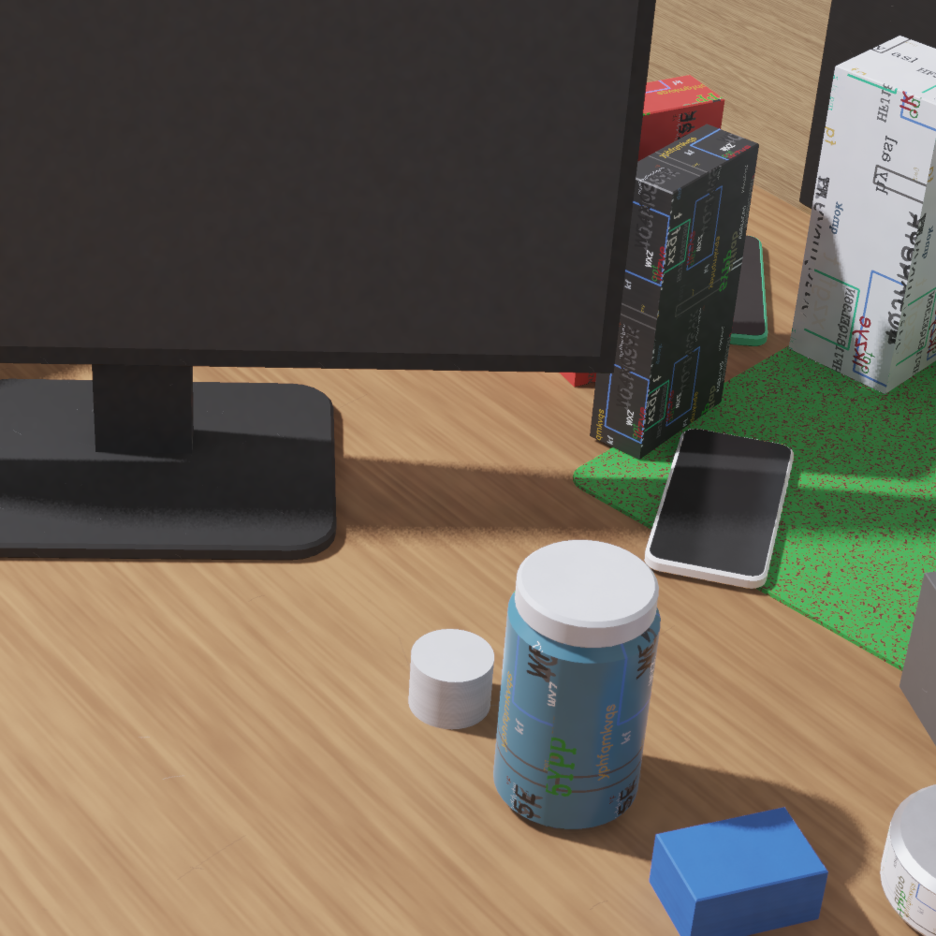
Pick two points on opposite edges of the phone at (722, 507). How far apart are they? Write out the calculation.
Physical size ≈ 6.8 cm
Endpoints: (663, 494), (779, 520)
Size in the image = √((779 − 663)² + (520 − 494)²) = 119 px
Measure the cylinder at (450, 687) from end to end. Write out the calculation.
Physical size ≈ 5.1 cm
Endpoints: (448, 728), (454, 629)
Size in the image = √((454 − 448)² + (728 − 629)²) = 99 px
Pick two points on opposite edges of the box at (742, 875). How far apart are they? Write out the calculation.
Physical size ≈ 7.6 cm
Endpoints: (656, 894), (819, 859)
Size in the image = √((819 − 656)² + (894 − 859)²) = 167 px
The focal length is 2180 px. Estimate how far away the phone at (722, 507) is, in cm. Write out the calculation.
Distance from the camera = focal length × physical size / size in the image = 2180 × 6.8 / 119 = 124.6 cm
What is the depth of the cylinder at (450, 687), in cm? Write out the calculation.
Distance from the camera = focal length × physical size / size in the image = 2180 × 5.1 / 99 = 112.3 cm
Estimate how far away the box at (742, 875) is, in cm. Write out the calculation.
Distance from the camera = focal length × physical size / size in the image = 2180 × 7.6 / 167 = 99.2 cm
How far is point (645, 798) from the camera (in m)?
1.06
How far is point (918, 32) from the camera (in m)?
2.82
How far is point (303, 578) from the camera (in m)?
1.19
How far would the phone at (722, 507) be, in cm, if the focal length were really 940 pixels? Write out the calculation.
Distance from the camera = focal length × physical size / size in the image = 940 × 6.8 / 119 = 53.7 cm
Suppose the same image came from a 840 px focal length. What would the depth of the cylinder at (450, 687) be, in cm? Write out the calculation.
Distance from the camera = focal length × physical size / size in the image = 840 × 5.1 / 99 = 43.3 cm
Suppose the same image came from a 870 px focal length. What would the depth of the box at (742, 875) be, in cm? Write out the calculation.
Distance from the camera = focal length × physical size / size in the image = 870 × 7.6 / 167 = 39.6 cm
